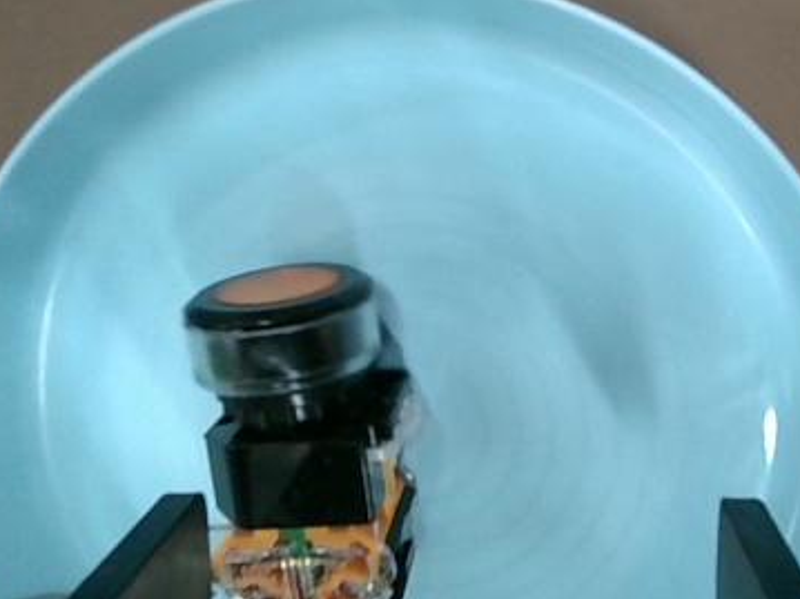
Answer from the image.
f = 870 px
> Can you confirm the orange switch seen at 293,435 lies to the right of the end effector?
no
